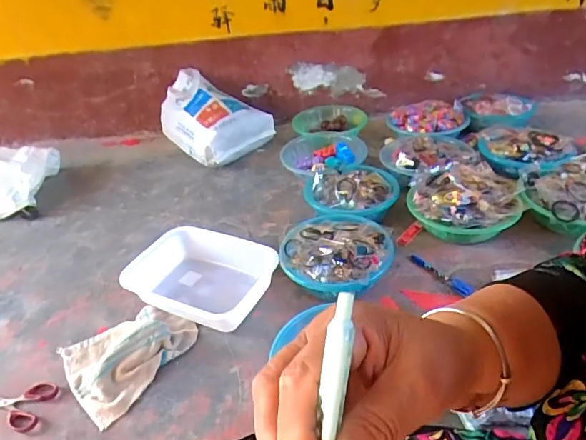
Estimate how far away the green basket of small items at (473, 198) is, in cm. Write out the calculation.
Opposite edges: (406, 203), (524, 203)
Physical span ~ 27.0 cm
Span in pixels = 524 - 406 = 118 px
Focal length ~ 440 px
Distance from the camera = focal length * physical span / span in pixels = 440 * 27.0 / 118 = 100.7 cm
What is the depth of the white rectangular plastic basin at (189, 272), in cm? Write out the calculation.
Opposite edges: (142, 251), (262, 296)
Physical span ~ 26.7 cm
Span in pixels = sqrt((262 - 142)**2 + (296 - 251)**2) = 128 px
Distance from the camera = focal length * physical span / span in pixels = 440 * 26.7 / 128 = 91.8 cm
